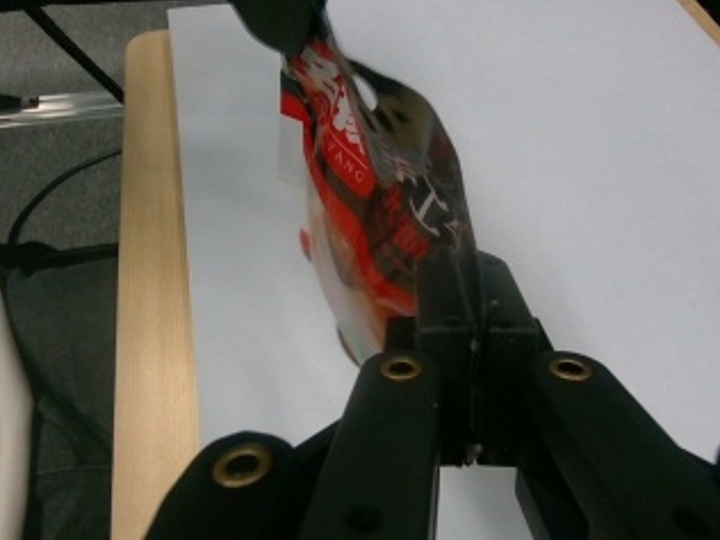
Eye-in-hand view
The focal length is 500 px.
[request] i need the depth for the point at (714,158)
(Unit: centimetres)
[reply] It's roughly 37.3 cm from the lens.
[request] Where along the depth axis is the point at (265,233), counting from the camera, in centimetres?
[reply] It's about 34.4 cm away.
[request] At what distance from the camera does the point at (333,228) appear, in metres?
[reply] Approximately 0.144 m.
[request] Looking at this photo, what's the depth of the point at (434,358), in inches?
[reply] About 2.9 in from the camera.
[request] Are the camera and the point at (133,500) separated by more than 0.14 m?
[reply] Yes.
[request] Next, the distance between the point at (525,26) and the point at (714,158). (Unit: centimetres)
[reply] That's roughly 21.1 cm.
